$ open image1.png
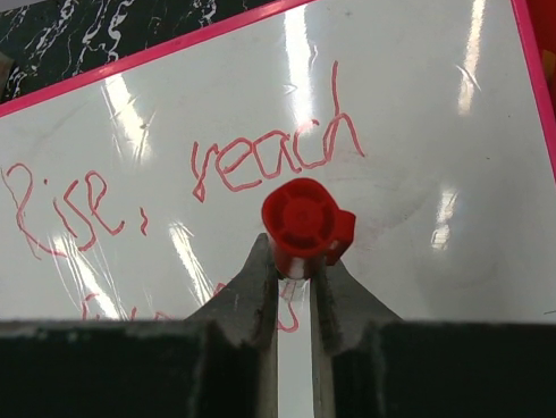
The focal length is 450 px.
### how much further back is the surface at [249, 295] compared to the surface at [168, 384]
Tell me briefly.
About 2.4 inches.

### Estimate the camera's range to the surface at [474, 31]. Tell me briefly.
Roughly 7.3 inches from the viewpoint.

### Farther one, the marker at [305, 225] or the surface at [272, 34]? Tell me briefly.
The more distant is the surface at [272, 34].

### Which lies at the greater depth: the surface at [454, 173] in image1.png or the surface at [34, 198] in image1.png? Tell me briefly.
It would be the surface at [34, 198] in image1.png.

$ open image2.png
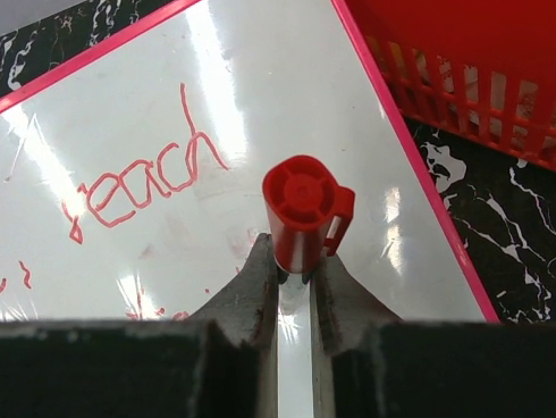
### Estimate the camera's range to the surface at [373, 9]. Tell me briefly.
It's about 8.7 inches away.

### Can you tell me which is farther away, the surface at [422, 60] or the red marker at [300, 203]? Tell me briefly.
The surface at [422, 60] is further away.

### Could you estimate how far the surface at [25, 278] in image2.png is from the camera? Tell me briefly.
9.5 inches.

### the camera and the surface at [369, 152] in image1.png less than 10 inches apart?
Yes

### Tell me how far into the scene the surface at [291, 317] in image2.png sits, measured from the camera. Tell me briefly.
Approximately 8.8 inches.

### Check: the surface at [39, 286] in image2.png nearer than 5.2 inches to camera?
No

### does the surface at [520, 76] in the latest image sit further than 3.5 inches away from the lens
Yes

